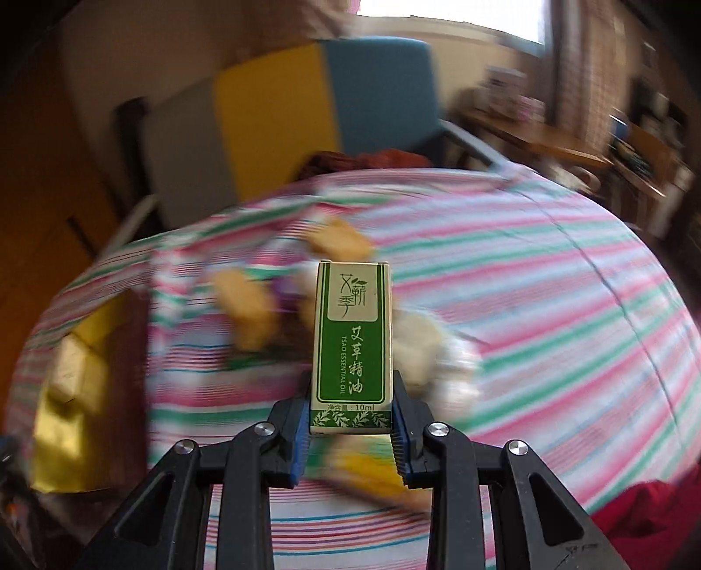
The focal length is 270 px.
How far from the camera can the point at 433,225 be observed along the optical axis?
0.362 metres

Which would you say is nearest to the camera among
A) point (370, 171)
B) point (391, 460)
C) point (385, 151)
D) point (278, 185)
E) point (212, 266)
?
point (391, 460)

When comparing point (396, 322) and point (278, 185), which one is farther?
point (278, 185)

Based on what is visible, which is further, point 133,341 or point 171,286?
point 171,286

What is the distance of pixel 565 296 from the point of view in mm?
257

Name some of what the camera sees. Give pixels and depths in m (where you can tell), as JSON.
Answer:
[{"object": "gold tin", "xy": [66, 439]}, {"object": "green essential-oil box", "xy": [353, 351], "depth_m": 0.103}, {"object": "striped cloth", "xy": [548, 316], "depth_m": 0.246}]

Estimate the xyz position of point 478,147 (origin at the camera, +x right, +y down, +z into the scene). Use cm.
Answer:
(36.4, -44.7, 59.7)

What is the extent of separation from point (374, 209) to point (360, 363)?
35.0 centimetres

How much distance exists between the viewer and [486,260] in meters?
0.310

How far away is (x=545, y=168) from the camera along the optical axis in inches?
26.46

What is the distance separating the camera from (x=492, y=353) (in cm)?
23.2

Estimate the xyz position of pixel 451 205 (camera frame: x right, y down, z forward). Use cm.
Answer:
(16.8, -16.4, 39.4)

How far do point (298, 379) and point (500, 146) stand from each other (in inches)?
38.61

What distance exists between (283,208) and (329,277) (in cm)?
31.1

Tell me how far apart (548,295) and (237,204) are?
971 mm

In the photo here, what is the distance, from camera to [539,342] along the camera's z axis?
0.752ft

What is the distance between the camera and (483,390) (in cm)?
21.1

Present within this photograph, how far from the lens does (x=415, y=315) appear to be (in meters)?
0.226
